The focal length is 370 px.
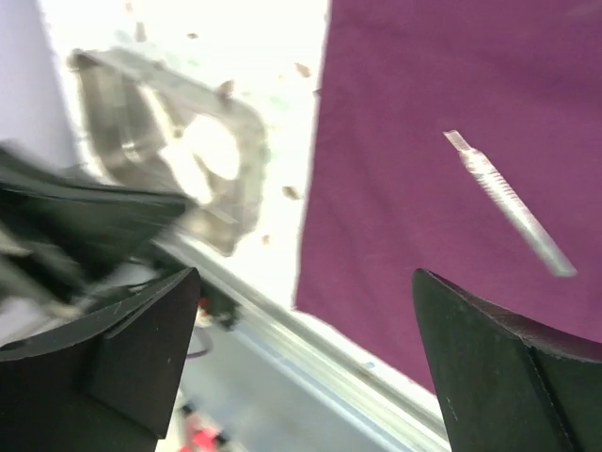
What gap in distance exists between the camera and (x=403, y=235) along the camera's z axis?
0.303m

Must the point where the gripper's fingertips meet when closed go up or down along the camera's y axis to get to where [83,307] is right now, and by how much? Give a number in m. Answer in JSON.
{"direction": "down", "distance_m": 0.027}

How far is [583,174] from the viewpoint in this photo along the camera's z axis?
0.214 meters

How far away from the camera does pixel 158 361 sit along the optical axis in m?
0.109

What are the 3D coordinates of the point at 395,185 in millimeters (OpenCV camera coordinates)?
(67, -36, 285)

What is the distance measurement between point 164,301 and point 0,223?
0.455ft

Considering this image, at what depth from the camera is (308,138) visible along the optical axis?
1.032 feet

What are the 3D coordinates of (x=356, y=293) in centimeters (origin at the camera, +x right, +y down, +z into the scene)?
(4.7, 6.1, 36.7)

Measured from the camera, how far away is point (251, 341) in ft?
1.803

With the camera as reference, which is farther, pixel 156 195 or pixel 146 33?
pixel 146 33

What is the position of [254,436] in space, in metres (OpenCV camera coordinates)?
(-0.110, 0.415, 0.746)

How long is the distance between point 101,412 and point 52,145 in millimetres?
651

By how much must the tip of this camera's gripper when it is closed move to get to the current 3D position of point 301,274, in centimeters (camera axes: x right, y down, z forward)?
(-0.6, 2.8, 25.1)

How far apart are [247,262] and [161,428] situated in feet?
1.139

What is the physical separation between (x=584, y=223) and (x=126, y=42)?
0.440m

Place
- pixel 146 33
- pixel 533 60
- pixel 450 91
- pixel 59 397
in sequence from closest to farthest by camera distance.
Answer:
pixel 59 397 → pixel 533 60 → pixel 450 91 → pixel 146 33

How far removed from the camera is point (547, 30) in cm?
19.1

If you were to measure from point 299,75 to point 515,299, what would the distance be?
238 mm

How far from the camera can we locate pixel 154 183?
19.07 inches

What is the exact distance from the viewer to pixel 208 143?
0.369 m

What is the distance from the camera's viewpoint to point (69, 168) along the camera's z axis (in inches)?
24.78

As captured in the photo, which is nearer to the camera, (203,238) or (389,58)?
(389,58)

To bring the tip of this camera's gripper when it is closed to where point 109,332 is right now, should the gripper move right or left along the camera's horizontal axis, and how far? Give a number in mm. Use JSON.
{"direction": "left", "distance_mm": 43}

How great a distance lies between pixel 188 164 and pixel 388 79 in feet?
0.813

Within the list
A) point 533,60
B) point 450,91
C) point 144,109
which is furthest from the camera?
point 144,109

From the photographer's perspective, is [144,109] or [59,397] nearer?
[59,397]

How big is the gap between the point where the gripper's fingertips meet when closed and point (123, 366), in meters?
0.076
